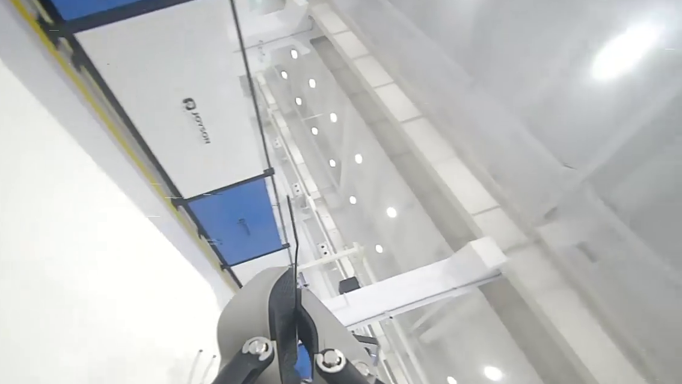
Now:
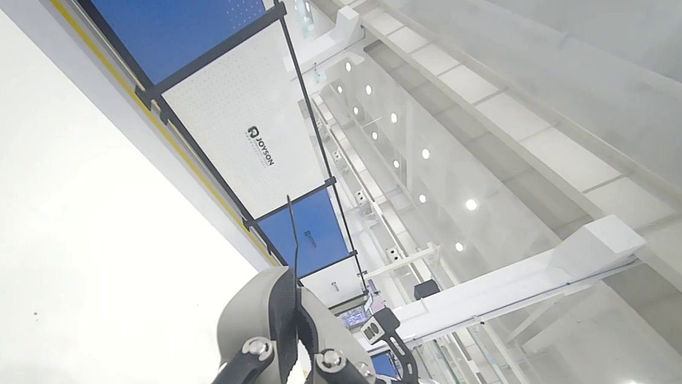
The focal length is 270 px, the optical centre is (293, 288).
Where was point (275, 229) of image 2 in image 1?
[207, 212]
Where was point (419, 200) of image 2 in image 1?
[349, 201]
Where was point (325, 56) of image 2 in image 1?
[272, 36]
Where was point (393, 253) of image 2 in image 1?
[323, 248]
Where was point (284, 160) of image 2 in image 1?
[222, 140]
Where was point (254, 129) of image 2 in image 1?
[190, 101]
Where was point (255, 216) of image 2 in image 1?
[185, 195]
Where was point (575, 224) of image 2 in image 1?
[464, 240]
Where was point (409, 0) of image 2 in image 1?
[357, 5]
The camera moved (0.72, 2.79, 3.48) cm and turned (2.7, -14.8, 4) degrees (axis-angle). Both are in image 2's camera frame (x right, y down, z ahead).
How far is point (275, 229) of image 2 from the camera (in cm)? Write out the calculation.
In image 1: (207, 212)
Lens distortion: small
Corrected for the turn = (207, 212) rotated by (-2.7, 14.8, -4) degrees = (276, 232)
Shift in y = 232 - 229 = 3 px, too small to triangulate
Depth ≈ 299.0 cm
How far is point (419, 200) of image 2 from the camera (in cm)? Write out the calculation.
In image 1: (349, 201)
Lens distortion: small
Corrected for the turn = (349, 201) rotated by (-2.7, 14.8, -4) degrees = (420, 201)
Shift in x = 420 - 419 = 1 px, too small to triangulate
Depth ≈ 669.3 cm
